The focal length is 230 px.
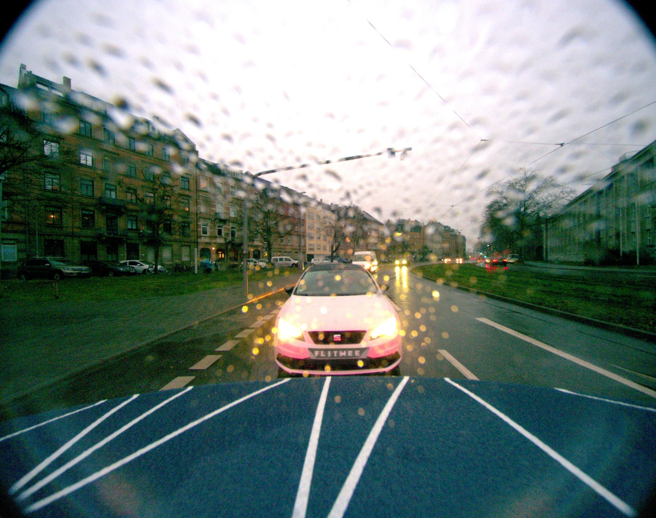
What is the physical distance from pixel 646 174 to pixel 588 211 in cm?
1972

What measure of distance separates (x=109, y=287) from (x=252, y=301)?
9882 mm

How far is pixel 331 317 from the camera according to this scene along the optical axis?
3198 millimetres

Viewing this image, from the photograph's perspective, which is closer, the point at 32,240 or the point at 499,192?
the point at 32,240

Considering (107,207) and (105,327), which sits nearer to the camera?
(105,327)

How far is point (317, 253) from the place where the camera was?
62105mm

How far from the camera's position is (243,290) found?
12.0 meters

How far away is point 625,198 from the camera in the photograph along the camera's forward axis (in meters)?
28.5

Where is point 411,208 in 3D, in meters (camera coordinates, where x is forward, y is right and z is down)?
(20.80, 7.39, -4.76)

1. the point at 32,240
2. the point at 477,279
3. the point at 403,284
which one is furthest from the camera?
the point at 32,240

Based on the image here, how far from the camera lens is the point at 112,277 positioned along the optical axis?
1803cm

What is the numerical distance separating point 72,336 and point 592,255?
39.4 m

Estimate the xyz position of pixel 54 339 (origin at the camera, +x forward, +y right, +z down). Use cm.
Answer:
(482, -576, 163)

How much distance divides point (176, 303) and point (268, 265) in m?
23.5

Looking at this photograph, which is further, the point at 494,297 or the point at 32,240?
the point at 32,240

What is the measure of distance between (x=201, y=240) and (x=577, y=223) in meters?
69.1

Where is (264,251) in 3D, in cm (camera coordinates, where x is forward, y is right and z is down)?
(4700, -1333, -209)

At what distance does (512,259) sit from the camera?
47.6m

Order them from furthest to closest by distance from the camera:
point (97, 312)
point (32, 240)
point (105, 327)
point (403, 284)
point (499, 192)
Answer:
point (499, 192), point (32, 240), point (403, 284), point (97, 312), point (105, 327)

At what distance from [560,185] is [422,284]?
1734 inches

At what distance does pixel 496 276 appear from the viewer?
17087 millimetres

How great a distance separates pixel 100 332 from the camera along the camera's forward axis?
537 centimetres

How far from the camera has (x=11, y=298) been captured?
9329 mm
